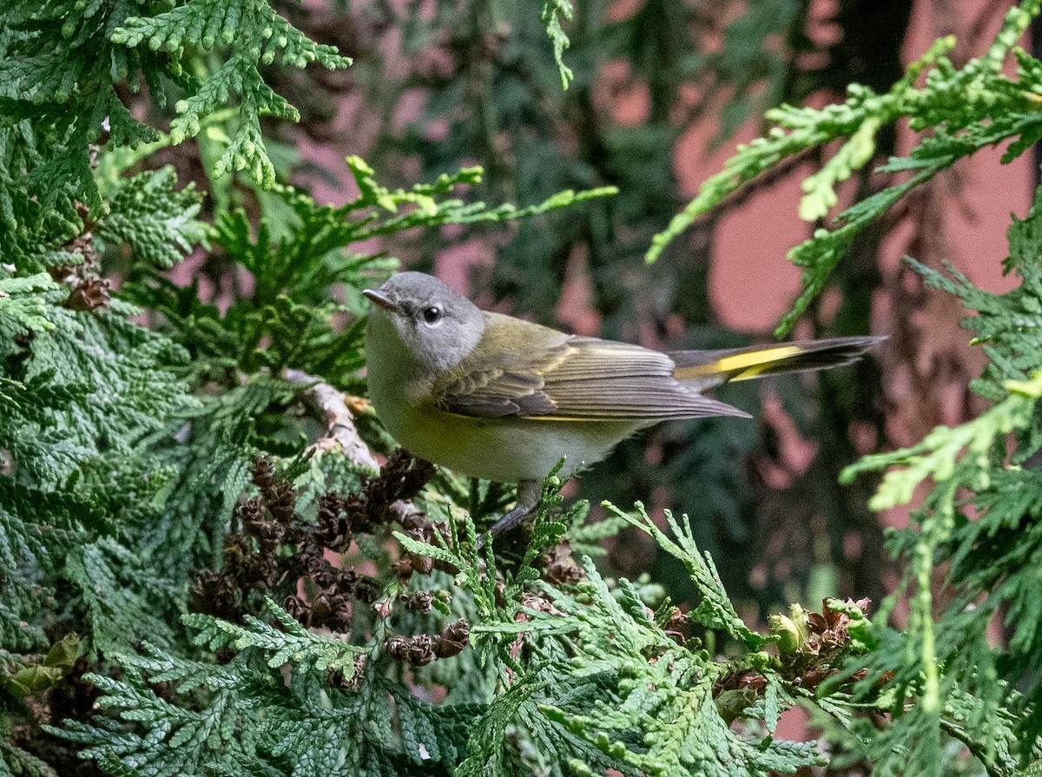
is the spot at pixel 71,331 nearer to camera compared to the small bird
(Y/N)
Y

If I'm looking through this camera, how far away is the spot at pixel 260,659?
Around 268 millimeters.

At what distance from the camera does the spot at pixel 520,167 appear?
I'd estimate 465 millimeters.

